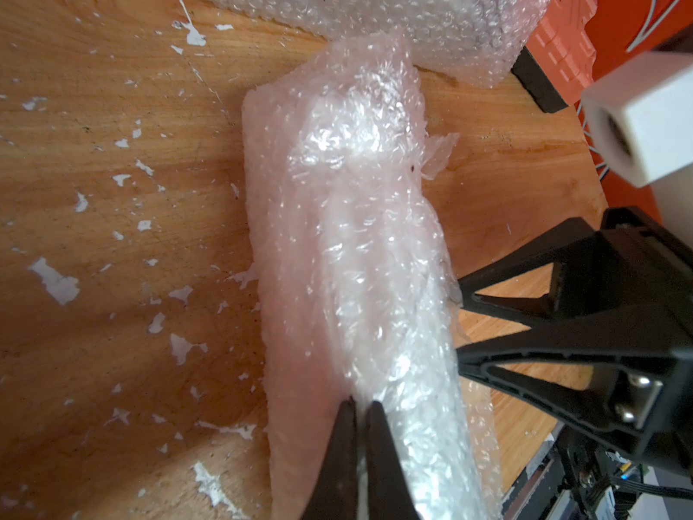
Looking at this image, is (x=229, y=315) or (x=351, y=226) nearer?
(x=351, y=226)

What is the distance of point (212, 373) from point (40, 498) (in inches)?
2.47

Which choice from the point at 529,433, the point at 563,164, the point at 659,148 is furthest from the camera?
the point at 563,164

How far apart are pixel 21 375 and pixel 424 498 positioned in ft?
0.499

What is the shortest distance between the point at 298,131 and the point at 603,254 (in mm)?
158

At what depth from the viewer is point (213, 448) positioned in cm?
14.1

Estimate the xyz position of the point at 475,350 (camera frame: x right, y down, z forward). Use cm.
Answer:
(6.2, 4.1, 13.7)

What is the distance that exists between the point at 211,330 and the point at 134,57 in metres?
0.135

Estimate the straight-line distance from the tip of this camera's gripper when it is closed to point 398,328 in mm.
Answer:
30

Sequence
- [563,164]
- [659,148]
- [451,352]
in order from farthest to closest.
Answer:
[563,164] → [451,352] → [659,148]

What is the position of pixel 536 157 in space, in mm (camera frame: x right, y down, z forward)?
(235, -119, 343)

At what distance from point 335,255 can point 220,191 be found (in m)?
0.088

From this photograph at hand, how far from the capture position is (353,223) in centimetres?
11.3

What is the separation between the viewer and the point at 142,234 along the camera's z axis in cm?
14.1

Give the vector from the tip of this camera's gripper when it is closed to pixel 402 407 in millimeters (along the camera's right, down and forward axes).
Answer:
(14, 1, 7)

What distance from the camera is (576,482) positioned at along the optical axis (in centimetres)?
26.2

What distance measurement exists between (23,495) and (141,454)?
0.033 m

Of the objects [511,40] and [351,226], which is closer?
[351,226]

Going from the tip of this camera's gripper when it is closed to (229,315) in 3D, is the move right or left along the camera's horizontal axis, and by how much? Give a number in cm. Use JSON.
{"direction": "left", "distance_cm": 6.5}

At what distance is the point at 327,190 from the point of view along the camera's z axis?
11.5 cm

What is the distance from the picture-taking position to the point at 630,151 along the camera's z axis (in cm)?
9.2

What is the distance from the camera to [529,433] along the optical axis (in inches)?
9.88

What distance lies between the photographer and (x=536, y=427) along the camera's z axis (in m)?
0.257

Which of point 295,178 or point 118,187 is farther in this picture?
point 118,187

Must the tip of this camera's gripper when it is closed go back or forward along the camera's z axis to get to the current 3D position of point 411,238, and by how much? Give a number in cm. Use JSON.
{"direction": "forward", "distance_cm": 2.3}

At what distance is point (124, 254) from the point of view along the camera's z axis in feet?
0.449

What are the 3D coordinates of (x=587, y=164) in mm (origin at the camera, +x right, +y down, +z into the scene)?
(371, -137, 421)
